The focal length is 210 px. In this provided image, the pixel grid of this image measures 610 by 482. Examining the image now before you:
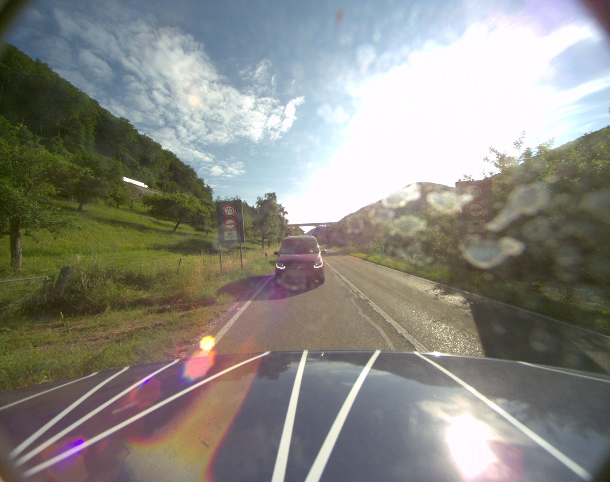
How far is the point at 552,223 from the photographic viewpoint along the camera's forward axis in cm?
506

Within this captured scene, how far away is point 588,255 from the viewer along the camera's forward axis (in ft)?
21.4

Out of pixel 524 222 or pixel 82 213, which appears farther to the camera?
pixel 82 213

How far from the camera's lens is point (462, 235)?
7177 millimetres

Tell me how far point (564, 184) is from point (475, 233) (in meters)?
2.73

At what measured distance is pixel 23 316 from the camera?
4.81m

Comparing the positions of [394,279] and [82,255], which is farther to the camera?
[82,255]

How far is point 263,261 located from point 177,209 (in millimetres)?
22501

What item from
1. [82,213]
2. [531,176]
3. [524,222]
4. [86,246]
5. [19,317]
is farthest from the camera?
[82,213]

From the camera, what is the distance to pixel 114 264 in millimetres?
13125

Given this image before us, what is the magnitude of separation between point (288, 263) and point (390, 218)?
44809mm

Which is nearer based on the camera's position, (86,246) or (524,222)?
(524,222)

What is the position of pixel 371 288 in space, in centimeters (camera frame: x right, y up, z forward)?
(218, -152, 719)

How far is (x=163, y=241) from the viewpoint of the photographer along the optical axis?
23.6 metres

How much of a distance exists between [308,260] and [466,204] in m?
5.69

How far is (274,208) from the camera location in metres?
30.8

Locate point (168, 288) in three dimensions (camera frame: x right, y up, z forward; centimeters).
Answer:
(-449, -147, 700)

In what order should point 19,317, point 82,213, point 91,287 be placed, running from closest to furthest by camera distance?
1. point 19,317
2. point 91,287
3. point 82,213

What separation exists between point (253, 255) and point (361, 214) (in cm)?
1743

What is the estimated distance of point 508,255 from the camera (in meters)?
7.50

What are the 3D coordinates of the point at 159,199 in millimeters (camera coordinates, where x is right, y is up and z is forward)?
(-20472, 6172, 29986)

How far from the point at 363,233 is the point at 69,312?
2785cm

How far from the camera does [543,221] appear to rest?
7.69 metres
